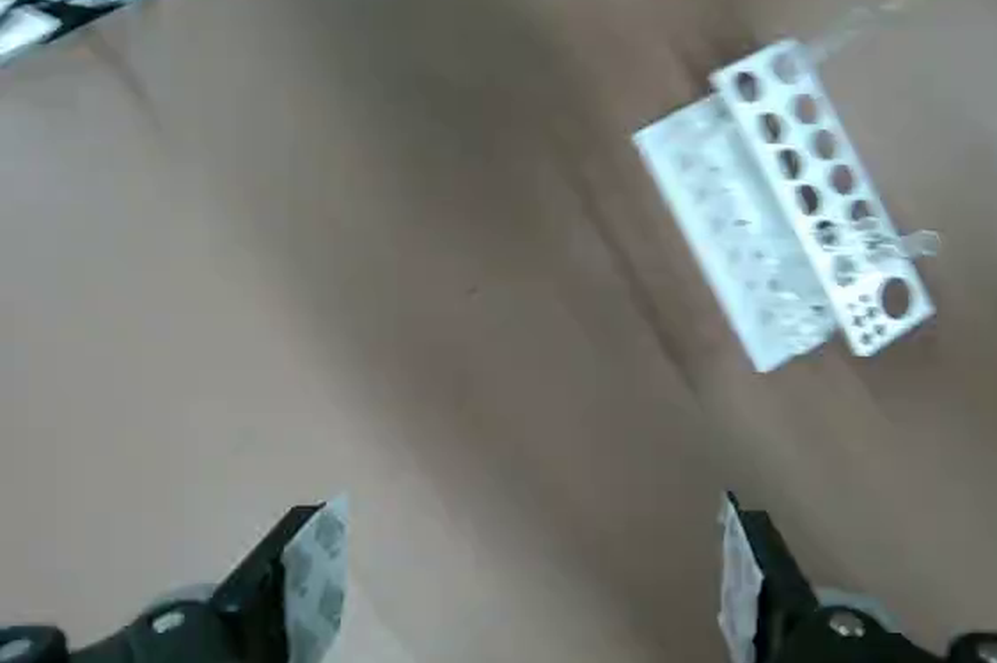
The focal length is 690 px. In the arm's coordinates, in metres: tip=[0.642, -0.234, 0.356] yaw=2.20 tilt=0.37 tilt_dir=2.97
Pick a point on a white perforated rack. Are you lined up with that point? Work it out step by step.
White perforated rack: at (786, 153)
Where the gripper would land: (435, 424)
Offset right in the image ≈ 0.257 m
Offset up in the image ≈ 0.207 m
Image right, in the arm's axes = (cos(yaw), sin(yaw)) = (cos(2.20), sin(2.20)) = (-0.589, 0.808)
Image up, in the arm's axes = (-sin(yaw), cos(yaw)) = (-0.808, -0.589)
Move = offset right × image right + offset up × image up = 0.257 × (-0.589, 0.808) + 0.207 × (-0.808, -0.589) = (-0.319, 0.086) m
New position = tip + move = (0.642, -0.234) + (-0.319, 0.086) = (0.323, -0.148) m
Distance to move = √((-0.319)² + 0.086²) = 0.330 m
Lined up (within 0.02 m)? 0.330 ≥ 0.02, so no
